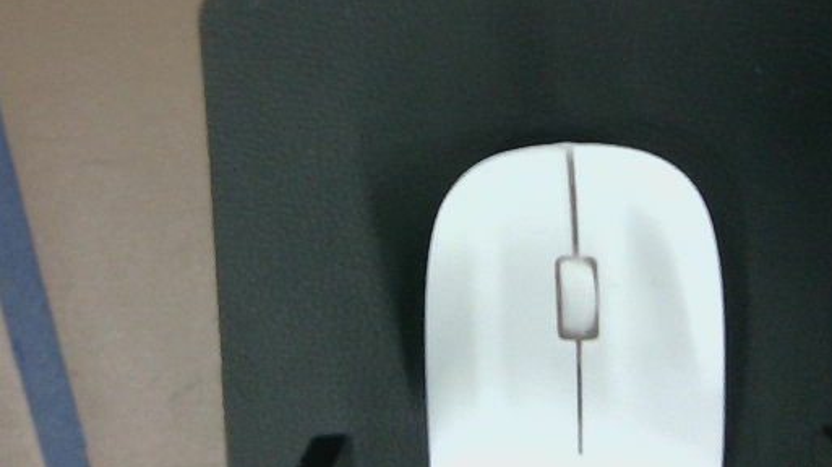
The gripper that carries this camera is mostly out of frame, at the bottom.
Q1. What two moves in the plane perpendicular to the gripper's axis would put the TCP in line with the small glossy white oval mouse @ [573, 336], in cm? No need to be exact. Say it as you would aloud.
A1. Left by zero centimetres, up by three centimetres

